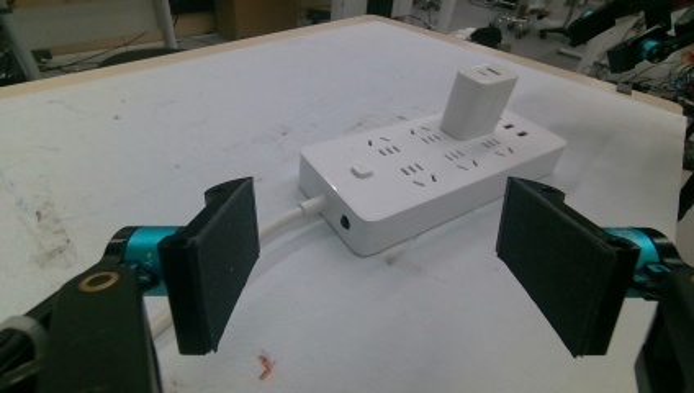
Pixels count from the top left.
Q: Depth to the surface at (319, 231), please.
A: Close to 22.9 centimetres.
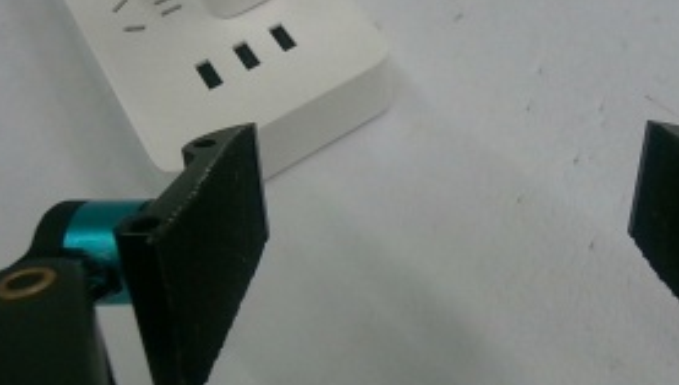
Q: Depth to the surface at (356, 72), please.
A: Close to 17.6 centimetres.
